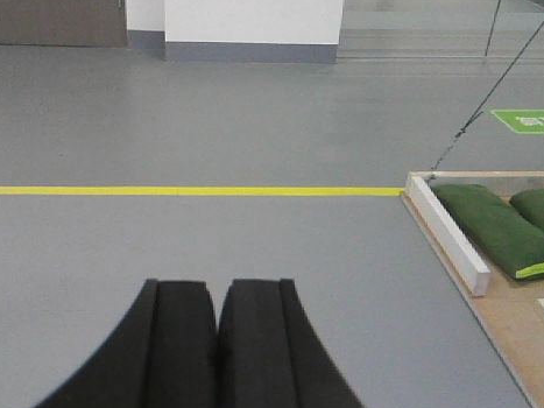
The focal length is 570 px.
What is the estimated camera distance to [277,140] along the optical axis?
7.453 ft

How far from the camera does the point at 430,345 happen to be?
4.514ft

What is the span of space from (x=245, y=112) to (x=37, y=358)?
4.954 ft

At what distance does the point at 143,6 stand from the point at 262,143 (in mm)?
1412

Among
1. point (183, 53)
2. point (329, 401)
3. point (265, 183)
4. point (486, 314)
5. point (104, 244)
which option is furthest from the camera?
point (183, 53)

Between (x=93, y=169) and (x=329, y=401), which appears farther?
(x=93, y=169)

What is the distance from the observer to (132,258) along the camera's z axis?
5.139 ft

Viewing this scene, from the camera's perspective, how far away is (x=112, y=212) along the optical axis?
175.8cm

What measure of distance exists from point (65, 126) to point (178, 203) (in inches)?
30.55

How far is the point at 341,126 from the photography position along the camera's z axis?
95.76 inches

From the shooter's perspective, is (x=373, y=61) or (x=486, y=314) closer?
(x=486, y=314)

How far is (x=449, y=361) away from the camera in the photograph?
4.399 ft

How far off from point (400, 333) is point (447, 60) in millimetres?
2283

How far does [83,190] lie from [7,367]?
757mm

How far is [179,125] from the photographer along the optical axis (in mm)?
2353

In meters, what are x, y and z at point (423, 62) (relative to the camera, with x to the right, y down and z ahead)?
(0.826, -0.779, 3.221)

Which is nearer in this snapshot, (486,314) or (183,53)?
(486,314)

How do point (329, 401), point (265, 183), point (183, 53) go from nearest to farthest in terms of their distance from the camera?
1. point (329, 401)
2. point (265, 183)
3. point (183, 53)

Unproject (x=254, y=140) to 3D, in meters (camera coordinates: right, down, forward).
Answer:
(-0.069, -0.250, 2.259)

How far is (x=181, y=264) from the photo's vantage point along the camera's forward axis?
1562 mm

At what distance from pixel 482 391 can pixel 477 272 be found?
1.029ft

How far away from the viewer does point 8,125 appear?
2.25 meters

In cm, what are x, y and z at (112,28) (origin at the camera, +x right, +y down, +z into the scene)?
(-90.4, -99.6, 317.0)
